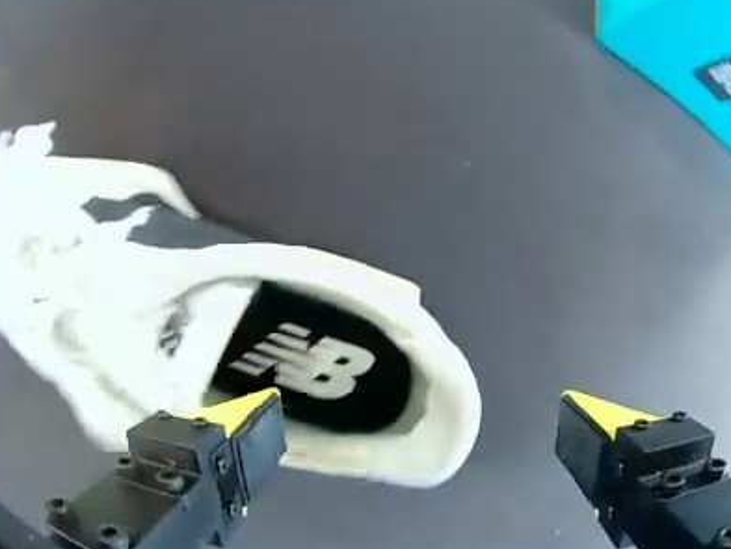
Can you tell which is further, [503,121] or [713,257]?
[713,257]

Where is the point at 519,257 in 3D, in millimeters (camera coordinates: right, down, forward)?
(96, -10, 231)

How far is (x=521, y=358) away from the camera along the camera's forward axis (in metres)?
0.236

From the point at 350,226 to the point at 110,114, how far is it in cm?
16.7

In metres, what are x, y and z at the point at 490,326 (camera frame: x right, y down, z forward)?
(0.076, 0.033, 0.231)

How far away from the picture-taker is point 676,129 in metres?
0.252

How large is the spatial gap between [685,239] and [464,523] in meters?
0.300

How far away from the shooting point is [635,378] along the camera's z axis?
0.833 ft

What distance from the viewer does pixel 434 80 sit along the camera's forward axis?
0.216 meters

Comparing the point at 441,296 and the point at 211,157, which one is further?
the point at 441,296

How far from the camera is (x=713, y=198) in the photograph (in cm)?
26.5

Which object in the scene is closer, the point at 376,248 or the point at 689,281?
the point at 376,248

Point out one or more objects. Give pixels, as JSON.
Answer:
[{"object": "dark insole", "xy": [313, 369]}]

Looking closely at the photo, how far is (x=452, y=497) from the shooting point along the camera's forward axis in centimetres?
23.4

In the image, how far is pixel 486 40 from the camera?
0.722 feet

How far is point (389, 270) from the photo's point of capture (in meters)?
0.219

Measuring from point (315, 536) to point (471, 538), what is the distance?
115 mm

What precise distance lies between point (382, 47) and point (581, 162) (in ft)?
0.514
